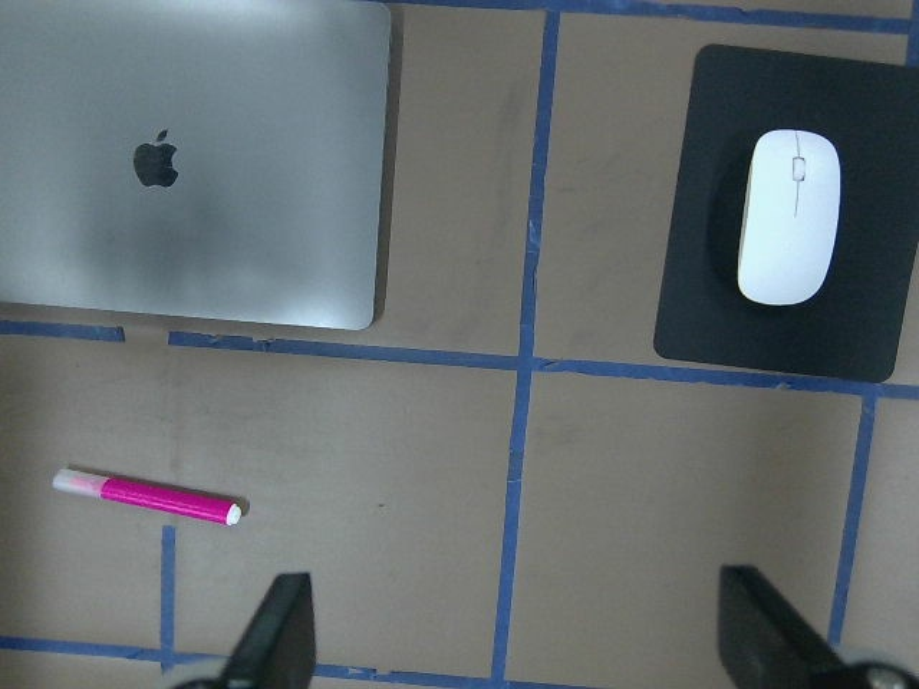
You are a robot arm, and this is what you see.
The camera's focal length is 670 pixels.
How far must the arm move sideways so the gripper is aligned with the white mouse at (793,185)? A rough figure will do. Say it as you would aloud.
right: twenty centimetres
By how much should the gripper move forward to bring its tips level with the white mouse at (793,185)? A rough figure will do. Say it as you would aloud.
twenty-eight centimetres
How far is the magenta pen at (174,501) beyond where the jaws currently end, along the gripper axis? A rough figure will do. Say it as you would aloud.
thirty centimetres
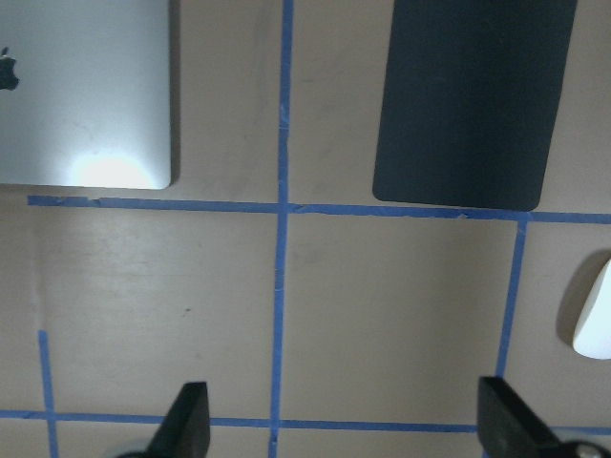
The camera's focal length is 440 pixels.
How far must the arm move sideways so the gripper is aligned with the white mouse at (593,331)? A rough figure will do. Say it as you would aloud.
right: twenty-eight centimetres
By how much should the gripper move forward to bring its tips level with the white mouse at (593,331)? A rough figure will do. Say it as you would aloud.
twenty-nine centimetres
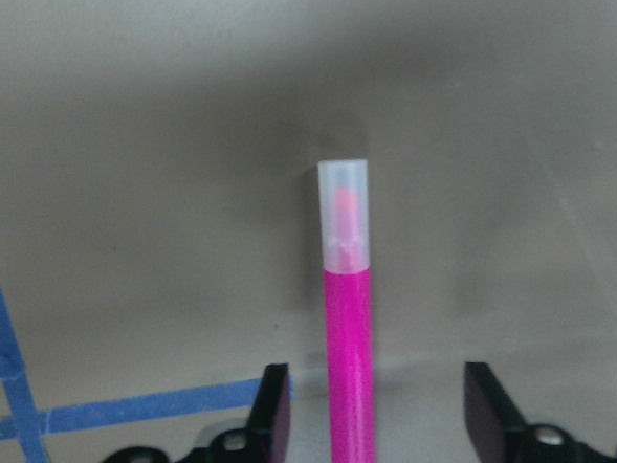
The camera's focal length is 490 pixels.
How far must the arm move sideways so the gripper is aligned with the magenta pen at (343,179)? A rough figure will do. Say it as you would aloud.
left: one centimetre
